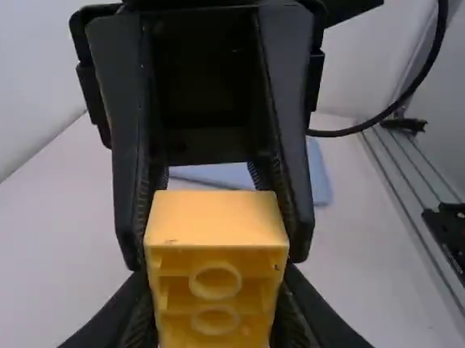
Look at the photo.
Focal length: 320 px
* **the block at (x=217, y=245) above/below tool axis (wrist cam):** 2.7 cm up.
